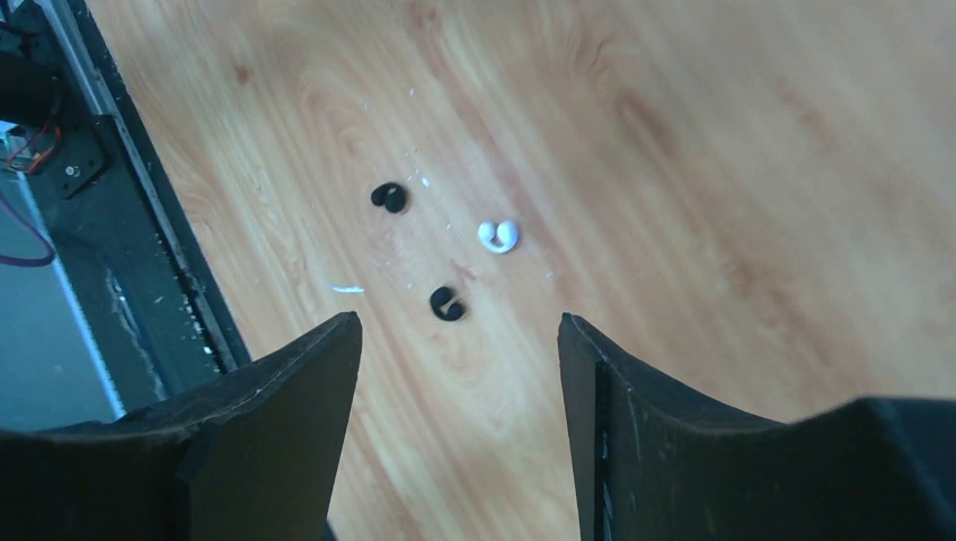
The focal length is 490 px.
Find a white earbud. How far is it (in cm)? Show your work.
Pixel: (496, 236)
Endpoints: (479, 238), (519, 235)
Size in the image = sqrt((519 - 479)**2 + (238 - 235)**2) = 40 px
Real size ~ 2.8 cm
Distance from the camera = focal length * real size / size in the image = 490 * 2.8 / 40 = 34.3 cm
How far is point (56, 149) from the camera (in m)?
0.47
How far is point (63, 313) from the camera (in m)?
0.48
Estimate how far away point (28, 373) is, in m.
0.49
